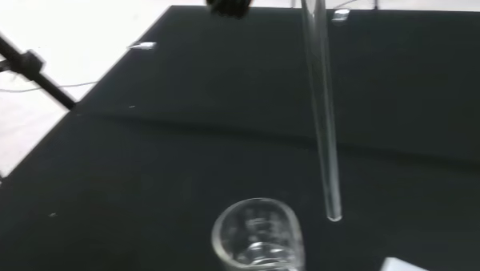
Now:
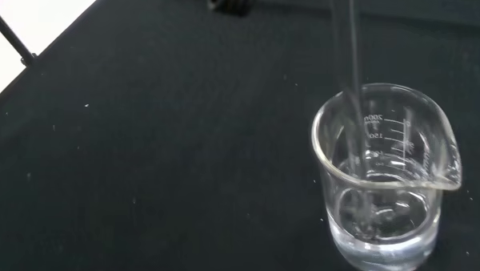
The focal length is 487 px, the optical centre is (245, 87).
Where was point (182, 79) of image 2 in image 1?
[128, 190]
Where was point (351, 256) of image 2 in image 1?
out of view
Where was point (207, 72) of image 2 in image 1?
[147, 183]
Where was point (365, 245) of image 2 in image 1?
out of view
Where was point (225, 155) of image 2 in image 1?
[159, 251]
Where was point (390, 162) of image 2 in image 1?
[270, 249]
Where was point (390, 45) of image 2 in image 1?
[283, 157]
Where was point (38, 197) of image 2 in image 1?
out of view
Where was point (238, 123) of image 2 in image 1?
[170, 224]
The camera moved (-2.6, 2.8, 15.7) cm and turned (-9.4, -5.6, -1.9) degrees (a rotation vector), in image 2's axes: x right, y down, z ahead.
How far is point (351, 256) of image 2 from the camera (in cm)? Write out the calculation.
In image 1: out of view, so can't triangulate
Estimated depth ≈ 29.3 cm
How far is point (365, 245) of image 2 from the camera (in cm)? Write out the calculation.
In image 1: out of view, so can't triangulate
Estimated depth ≈ 27.5 cm
